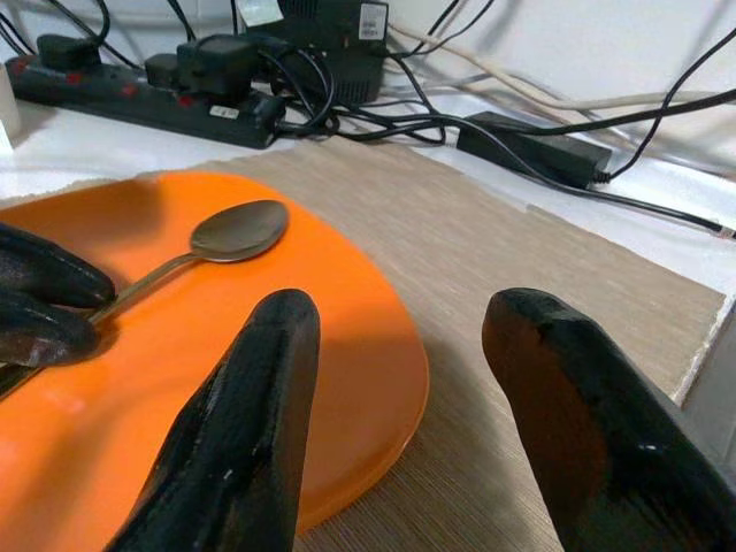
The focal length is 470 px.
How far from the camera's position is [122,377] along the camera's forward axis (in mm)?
169

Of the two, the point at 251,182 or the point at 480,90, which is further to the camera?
the point at 480,90

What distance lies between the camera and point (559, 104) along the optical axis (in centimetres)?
42.6

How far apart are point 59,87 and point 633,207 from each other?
50.9cm

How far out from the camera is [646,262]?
1.032 feet

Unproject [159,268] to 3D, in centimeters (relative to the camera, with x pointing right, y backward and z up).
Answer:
(-10.0, -21.8, 0.0)

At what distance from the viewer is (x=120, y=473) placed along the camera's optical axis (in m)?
0.139

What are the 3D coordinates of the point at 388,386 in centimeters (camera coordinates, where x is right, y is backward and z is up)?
(0.7, -16.9, -4.3)

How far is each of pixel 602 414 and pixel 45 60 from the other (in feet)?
1.703

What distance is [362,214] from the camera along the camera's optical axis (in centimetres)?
31.2

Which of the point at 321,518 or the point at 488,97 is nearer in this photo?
the point at 321,518

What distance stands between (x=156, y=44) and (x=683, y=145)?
0.582m

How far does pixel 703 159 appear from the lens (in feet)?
1.271

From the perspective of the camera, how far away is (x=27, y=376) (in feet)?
0.536

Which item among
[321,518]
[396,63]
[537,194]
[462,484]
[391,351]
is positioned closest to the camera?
[321,518]

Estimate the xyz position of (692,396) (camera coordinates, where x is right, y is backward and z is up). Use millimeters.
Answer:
(151, -212, -59)

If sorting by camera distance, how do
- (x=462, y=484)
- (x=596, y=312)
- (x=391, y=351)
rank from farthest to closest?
(x=596, y=312), (x=391, y=351), (x=462, y=484)

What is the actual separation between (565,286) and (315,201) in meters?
0.169

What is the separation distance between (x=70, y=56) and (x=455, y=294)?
409 mm

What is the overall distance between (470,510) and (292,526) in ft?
0.321

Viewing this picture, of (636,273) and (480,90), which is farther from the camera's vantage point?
(480,90)

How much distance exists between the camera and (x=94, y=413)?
0.155m

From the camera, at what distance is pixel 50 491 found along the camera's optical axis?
133mm
